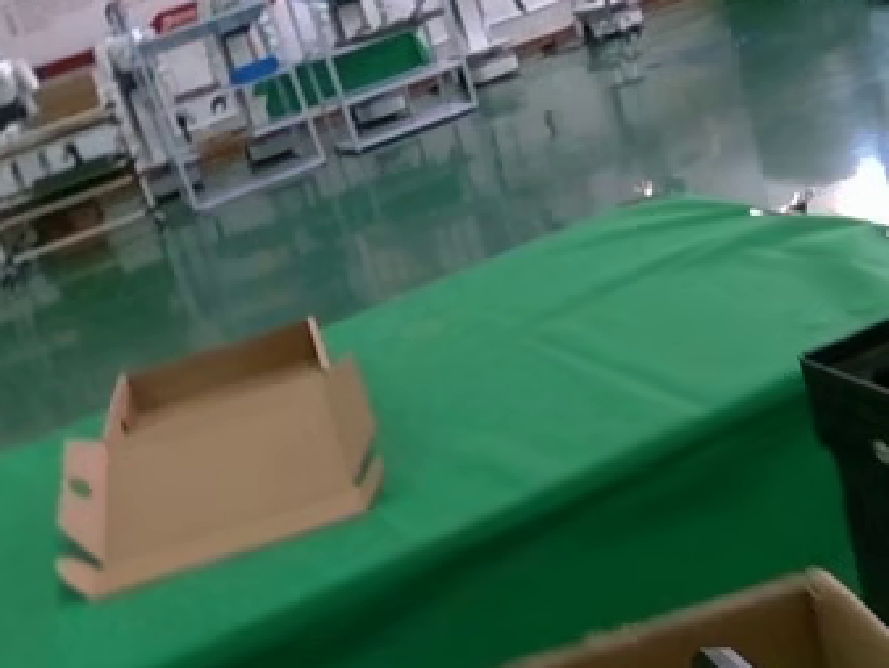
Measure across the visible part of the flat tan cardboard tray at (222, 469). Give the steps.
True size ≈ 29.5 cm
Edges: (60, 503), (368, 404)
Size in pixels = √((368 - 60)² + (503 - 404)²) = 324 px
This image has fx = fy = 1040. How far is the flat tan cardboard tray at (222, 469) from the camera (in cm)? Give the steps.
Distance = focal length · true size / size in pixels = 1040 · 29.5 / 324 = 94.7 cm
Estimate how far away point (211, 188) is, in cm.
753.2
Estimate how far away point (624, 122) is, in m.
5.801
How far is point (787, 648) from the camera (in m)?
0.338
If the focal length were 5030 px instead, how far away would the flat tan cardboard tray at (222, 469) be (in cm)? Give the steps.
Distance = focal length · true size / size in pixels = 5030 · 29.5 / 324 = 458.0 cm
